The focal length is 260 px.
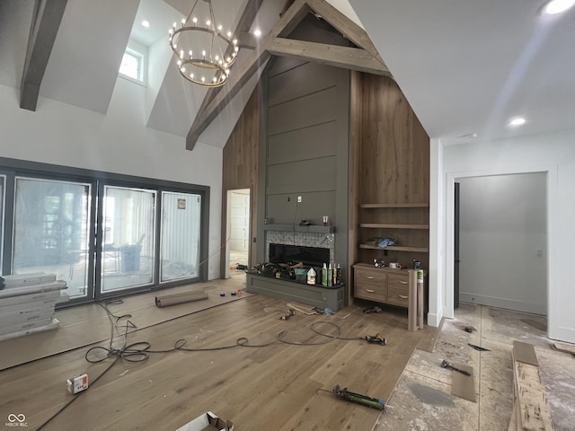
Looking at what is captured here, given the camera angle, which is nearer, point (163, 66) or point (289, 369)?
point (289, 369)

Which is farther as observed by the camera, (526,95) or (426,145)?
(426,145)

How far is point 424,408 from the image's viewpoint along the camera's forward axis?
2.10 m

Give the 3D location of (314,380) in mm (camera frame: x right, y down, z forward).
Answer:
(248, 1542, 2445)

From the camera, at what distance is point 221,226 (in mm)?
6828

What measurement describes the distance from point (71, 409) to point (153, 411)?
65 centimetres

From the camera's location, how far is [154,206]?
18.4 feet

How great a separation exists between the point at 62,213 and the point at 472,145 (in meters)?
6.64

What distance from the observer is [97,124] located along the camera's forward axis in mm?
4633

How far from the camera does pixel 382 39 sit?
6.01 feet

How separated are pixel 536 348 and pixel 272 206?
4.62 metres

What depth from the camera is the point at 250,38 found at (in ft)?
15.6

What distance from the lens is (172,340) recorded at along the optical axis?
10.5 feet

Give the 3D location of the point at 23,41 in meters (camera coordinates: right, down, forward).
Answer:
(-3.67, -2.42, 3.64)

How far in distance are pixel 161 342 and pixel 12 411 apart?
1300 mm

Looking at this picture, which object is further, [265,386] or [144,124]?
[144,124]

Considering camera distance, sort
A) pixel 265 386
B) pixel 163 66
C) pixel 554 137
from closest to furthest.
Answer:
pixel 265 386 < pixel 554 137 < pixel 163 66

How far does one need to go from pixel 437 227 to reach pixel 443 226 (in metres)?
0.38

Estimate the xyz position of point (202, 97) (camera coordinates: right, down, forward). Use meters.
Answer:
(-1.80, -2.51, 5.56)

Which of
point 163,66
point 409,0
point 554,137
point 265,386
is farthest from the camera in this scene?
point 163,66

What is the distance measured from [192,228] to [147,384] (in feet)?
14.1

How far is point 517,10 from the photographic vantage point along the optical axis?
148 cm

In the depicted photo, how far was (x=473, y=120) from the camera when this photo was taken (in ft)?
10.2
